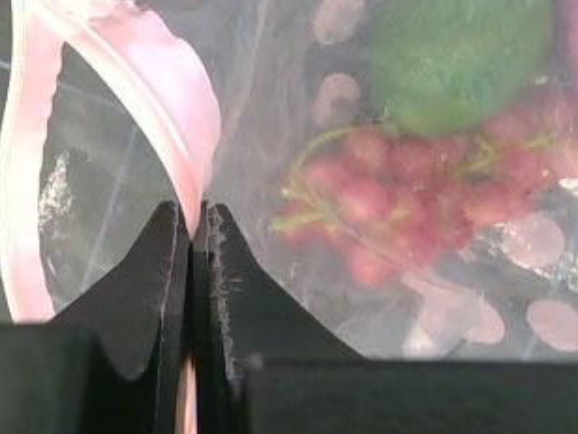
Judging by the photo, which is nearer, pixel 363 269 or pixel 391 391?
pixel 391 391

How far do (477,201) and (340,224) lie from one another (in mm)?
63

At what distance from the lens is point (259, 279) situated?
4.07 inches

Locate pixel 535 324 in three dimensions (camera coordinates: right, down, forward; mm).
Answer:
(111, 47, 355)

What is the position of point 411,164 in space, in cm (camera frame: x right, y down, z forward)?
(5.6, -2.5, 34.8)

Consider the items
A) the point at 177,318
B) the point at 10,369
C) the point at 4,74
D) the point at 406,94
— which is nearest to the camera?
the point at 10,369

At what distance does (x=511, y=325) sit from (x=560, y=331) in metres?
0.021

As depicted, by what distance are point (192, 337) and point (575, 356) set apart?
301mm

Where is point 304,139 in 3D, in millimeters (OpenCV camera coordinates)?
(7, -37, 352)

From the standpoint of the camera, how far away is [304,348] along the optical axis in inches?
3.23

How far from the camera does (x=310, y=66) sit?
352mm

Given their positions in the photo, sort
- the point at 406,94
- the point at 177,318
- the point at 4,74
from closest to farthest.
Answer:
1. the point at 177,318
2. the point at 406,94
3. the point at 4,74

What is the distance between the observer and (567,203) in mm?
345

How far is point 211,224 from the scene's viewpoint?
0.128 metres

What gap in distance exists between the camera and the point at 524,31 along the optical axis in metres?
0.339

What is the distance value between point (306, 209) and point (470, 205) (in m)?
0.074

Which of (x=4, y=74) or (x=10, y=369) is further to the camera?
(x=4, y=74)

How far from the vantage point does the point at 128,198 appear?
374mm

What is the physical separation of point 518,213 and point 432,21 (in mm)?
96

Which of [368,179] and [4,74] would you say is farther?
[4,74]

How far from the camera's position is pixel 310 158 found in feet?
1.153

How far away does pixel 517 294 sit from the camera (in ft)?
1.164

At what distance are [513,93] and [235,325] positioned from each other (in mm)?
285
